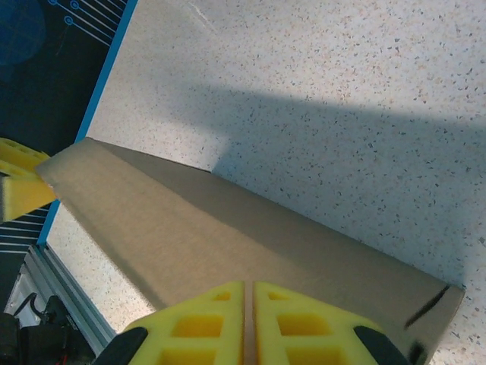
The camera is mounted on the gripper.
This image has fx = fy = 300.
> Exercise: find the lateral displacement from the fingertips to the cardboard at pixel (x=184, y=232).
Left 3.2 cm
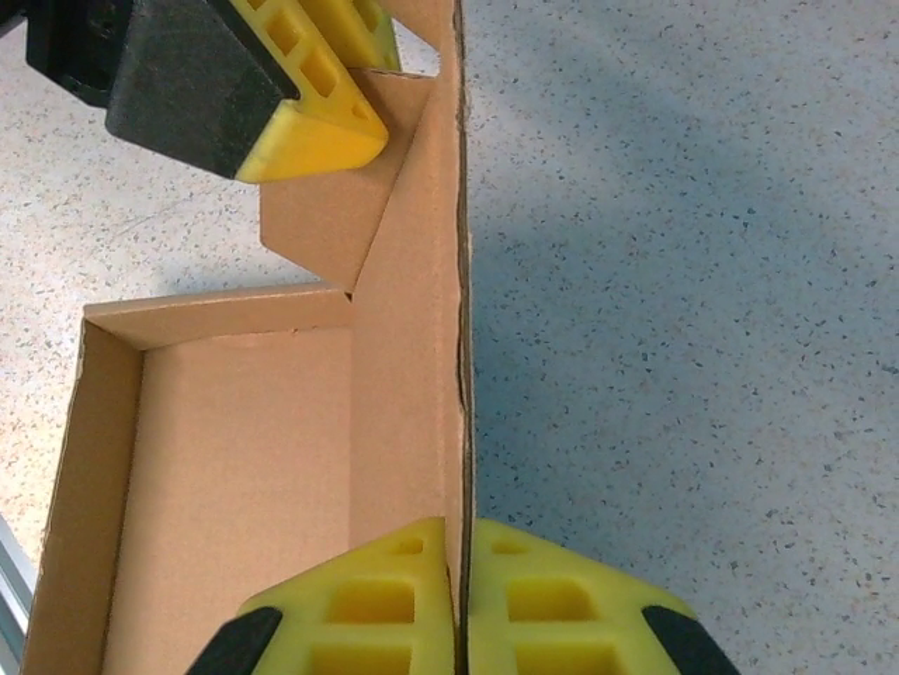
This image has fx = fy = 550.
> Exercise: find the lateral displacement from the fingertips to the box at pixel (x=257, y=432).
Left 11.6 cm
